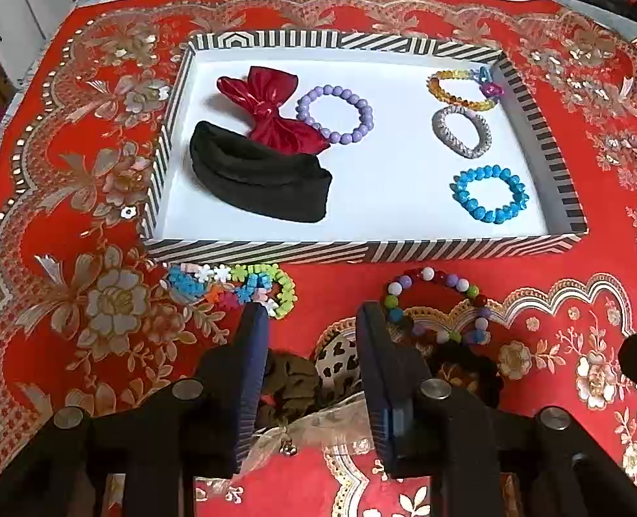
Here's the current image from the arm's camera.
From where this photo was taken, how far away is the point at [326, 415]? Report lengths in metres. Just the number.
0.211

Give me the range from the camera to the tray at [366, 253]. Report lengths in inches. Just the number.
10.3

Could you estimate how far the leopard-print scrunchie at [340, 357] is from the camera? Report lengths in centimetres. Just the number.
24.7

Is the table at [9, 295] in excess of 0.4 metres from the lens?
No

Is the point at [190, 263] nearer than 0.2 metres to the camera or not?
No

